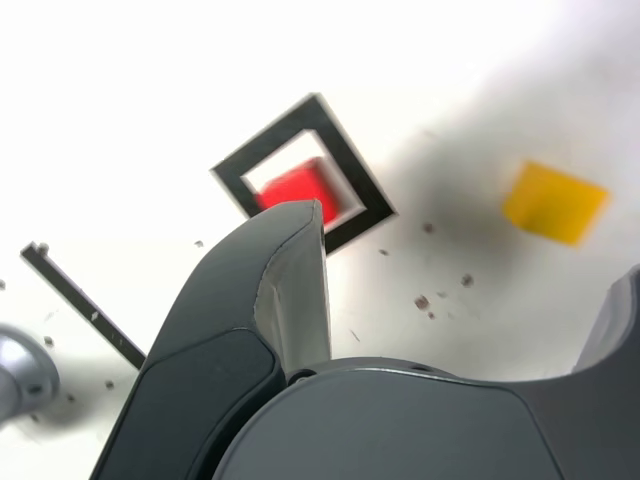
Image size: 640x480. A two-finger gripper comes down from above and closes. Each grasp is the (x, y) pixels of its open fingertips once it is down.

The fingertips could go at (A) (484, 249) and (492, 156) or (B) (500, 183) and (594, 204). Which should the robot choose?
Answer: B

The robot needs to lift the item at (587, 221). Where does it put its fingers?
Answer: [[505, 240], [587, 155]]

